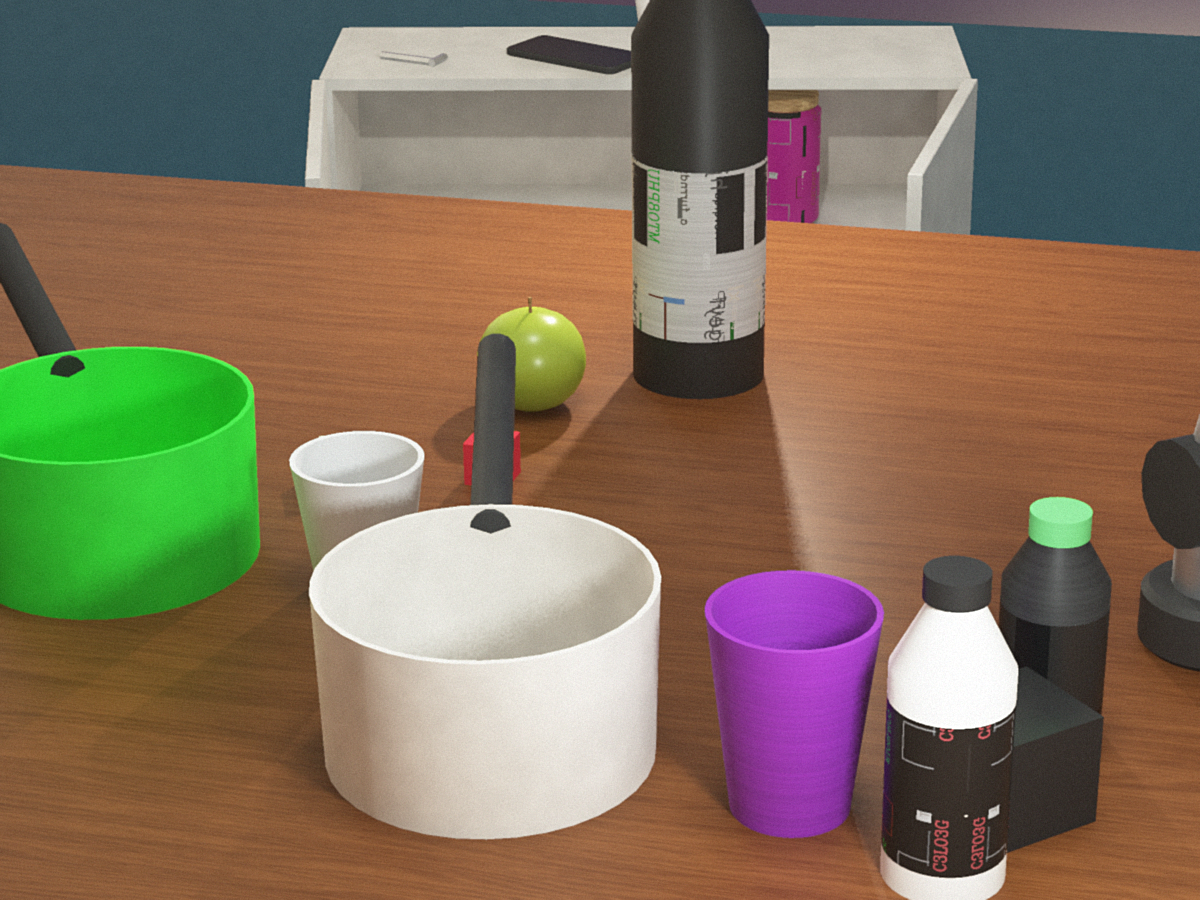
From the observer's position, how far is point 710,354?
1.686 m

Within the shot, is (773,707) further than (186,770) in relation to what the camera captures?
No

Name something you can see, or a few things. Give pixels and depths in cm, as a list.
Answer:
- cup (792, 695): 117.2 cm

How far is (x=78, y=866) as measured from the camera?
1198 mm

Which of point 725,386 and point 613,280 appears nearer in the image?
point 725,386

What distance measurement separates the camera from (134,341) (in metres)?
1.804

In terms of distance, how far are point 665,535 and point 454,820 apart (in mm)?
341

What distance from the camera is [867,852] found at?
1.202m

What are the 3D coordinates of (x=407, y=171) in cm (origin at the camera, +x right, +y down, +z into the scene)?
(-22.3, -32.3, 299.8)

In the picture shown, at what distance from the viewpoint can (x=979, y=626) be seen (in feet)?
3.678

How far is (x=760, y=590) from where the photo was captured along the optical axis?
4.043 ft

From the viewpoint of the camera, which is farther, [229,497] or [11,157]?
[11,157]

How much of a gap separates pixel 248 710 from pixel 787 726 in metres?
0.305

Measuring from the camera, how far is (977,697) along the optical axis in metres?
1.118

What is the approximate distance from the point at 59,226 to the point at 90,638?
2.305ft

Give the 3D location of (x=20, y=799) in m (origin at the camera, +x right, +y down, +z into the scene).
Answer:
(-0.281, 0.169, 1.252)

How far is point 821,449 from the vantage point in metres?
1.622

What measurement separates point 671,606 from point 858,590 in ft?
0.751
